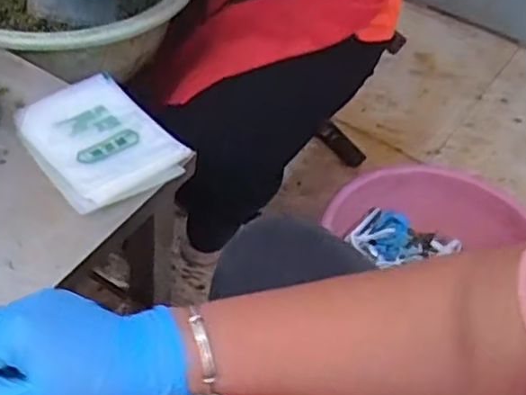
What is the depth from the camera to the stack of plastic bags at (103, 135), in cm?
63.3
